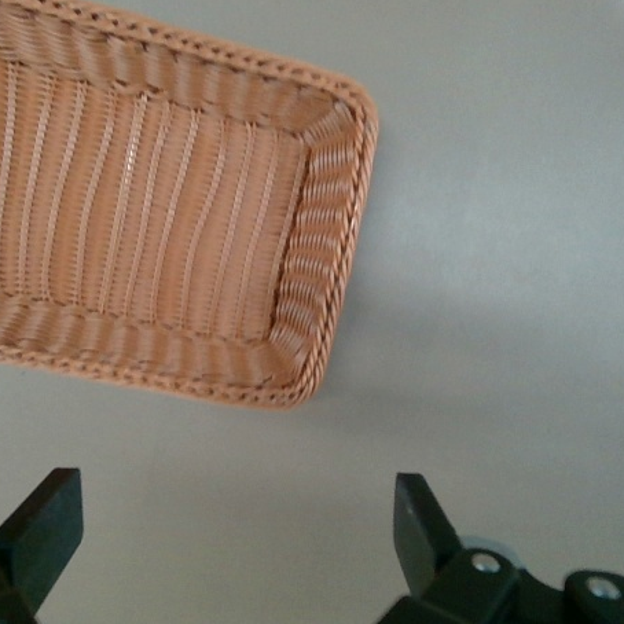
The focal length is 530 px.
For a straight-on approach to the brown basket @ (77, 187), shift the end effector 14.0 centimetres to the left and 12.7 centimetres up.
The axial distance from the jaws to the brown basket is 25.7 centimetres.
